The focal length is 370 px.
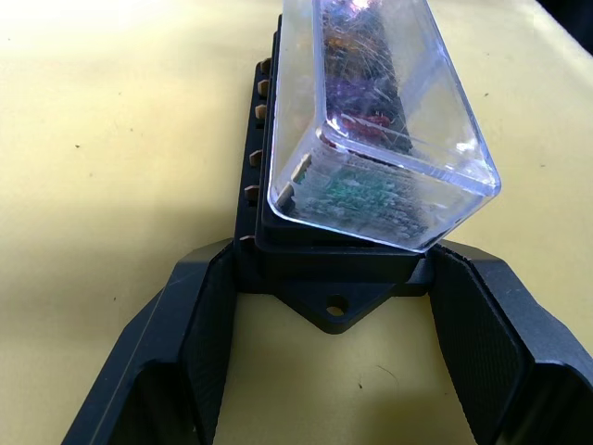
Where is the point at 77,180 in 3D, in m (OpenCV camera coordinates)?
(-0.071, -0.013, 0.117)

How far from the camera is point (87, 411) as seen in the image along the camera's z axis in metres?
0.053

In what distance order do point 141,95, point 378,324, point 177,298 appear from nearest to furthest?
point 177,298 → point 378,324 → point 141,95

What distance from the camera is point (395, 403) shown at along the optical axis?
0.275ft

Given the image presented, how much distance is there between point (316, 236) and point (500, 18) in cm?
23.8

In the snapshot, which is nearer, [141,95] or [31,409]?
[31,409]

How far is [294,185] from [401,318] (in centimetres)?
5.1

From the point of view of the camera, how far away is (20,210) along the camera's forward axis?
0.110m

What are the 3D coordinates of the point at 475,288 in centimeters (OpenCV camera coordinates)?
(3.5, 1.3, 6.9)

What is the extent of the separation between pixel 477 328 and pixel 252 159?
0.068 meters

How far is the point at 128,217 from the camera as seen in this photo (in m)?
0.109

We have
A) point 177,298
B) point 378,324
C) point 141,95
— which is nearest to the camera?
point 177,298

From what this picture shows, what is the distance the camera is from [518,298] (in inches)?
2.56

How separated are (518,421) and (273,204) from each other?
0.058 meters

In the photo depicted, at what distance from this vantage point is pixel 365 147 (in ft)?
0.206

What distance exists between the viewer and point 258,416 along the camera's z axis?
0.080 meters

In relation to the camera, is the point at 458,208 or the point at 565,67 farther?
the point at 565,67

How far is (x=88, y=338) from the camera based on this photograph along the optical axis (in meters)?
0.087

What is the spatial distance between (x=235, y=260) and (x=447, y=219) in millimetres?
47

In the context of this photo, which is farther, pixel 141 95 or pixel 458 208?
pixel 141 95

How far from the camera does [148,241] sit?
0.104 meters

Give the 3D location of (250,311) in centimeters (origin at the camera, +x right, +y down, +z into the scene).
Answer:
(-1.2, 2.3, 9.4)

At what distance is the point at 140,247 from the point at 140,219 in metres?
0.010
